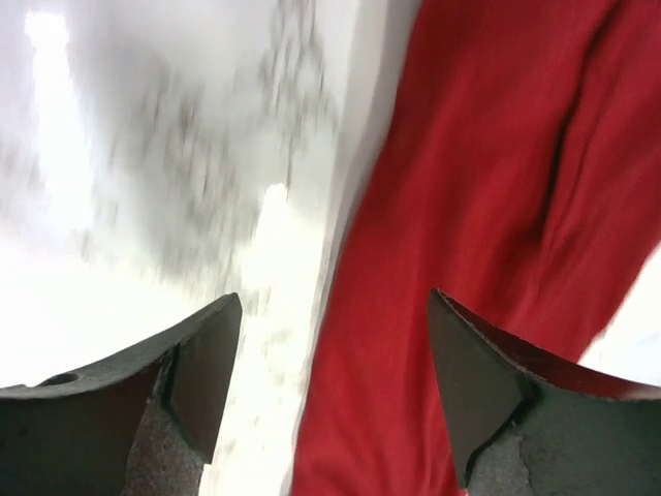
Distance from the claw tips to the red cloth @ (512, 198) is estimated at 107 mm.
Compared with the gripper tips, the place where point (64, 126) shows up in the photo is higher.
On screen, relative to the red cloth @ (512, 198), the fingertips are lower.
